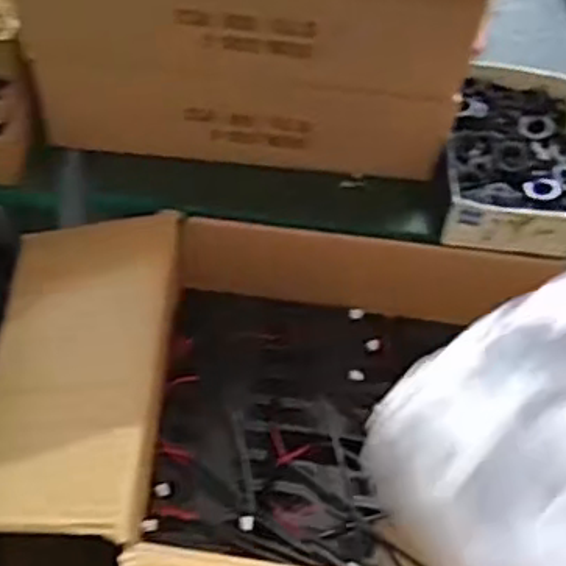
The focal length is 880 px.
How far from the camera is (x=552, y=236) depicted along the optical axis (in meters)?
0.692

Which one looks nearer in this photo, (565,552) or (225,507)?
(565,552)

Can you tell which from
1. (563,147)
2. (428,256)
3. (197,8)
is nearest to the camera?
(197,8)

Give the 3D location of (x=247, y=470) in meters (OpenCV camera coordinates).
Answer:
(-0.029, 0.152, 0.707)

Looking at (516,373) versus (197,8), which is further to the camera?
(197,8)

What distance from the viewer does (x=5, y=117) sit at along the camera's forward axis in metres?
0.680

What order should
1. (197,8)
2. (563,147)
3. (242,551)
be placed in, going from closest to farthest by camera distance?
(197,8), (242,551), (563,147)

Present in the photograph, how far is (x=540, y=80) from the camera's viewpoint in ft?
2.519

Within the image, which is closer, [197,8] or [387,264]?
[197,8]

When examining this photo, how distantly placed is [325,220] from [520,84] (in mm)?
205

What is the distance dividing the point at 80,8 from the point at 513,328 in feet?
1.248

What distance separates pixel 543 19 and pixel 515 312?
1.759 feet

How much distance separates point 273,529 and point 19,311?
0.875 feet

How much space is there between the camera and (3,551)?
1024mm

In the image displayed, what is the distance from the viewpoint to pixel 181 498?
693 mm

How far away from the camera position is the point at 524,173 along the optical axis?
2.368 feet

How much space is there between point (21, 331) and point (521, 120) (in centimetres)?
44.8

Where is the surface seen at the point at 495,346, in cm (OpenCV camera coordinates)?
(10.0, 3.1, 42.5)

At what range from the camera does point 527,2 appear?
894 mm

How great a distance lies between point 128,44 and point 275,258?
0.879ft

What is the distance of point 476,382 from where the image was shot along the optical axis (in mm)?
418

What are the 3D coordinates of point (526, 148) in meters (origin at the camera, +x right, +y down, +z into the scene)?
(0.197, -0.108, 0.736)

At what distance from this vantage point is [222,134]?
0.713 meters
